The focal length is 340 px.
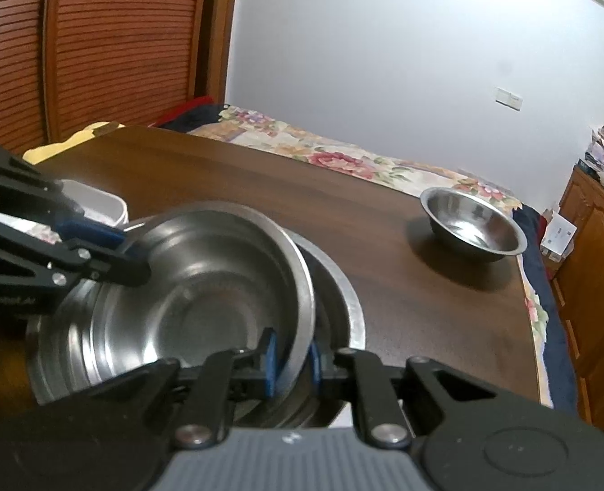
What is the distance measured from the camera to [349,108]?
2108 millimetres

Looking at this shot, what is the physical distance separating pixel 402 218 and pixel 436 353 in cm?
19.8

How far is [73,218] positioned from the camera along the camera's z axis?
159 mm

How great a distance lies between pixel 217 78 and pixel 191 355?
246.6 centimetres

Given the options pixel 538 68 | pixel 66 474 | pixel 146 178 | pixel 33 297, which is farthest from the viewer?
pixel 538 68

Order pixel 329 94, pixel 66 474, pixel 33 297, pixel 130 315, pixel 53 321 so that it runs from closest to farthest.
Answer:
pixel 66 474
pixel 33 297
pixel 53 321
pixel 130 315
pixel 329 94

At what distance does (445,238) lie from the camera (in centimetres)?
31.7

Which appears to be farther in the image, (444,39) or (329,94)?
(329,94)

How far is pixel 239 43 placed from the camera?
2136 millimetres

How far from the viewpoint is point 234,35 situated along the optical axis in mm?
2109

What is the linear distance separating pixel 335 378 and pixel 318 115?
233.0cm

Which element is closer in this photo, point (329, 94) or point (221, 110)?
point (221, 110)

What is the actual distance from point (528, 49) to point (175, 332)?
90.19 inches

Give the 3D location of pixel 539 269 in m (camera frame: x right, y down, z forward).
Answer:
(0.800, 0.071, 0.910)

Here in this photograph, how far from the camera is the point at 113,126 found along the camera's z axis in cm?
68.5

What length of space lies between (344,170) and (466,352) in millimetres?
1053

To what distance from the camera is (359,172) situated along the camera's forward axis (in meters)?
1.226

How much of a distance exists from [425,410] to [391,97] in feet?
7.250

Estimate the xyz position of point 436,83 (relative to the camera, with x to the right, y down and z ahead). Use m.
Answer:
(0.847, -1.021, 1.794)

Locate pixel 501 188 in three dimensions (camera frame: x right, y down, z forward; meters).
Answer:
(1.342, -0.394, 1.934)

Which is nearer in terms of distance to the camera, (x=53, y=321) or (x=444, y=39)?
(x=53, y=321)

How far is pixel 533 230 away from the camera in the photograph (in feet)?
3.632

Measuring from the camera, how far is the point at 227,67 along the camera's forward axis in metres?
2.269
